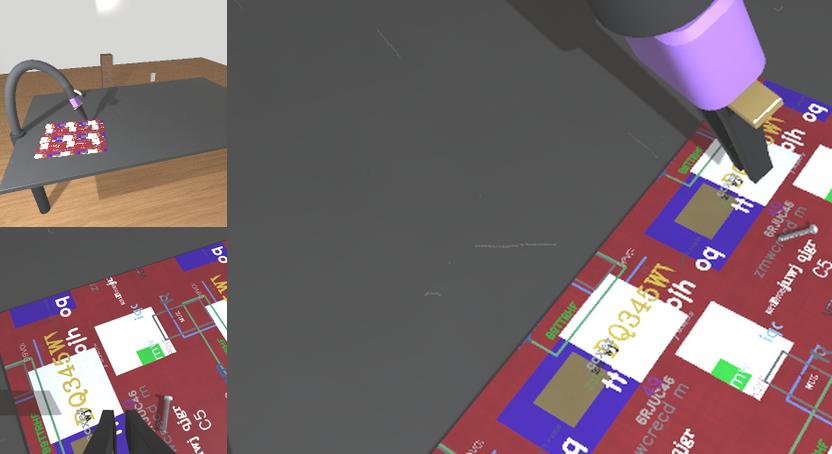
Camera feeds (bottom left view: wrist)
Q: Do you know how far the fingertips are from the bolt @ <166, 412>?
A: 0.049 metres
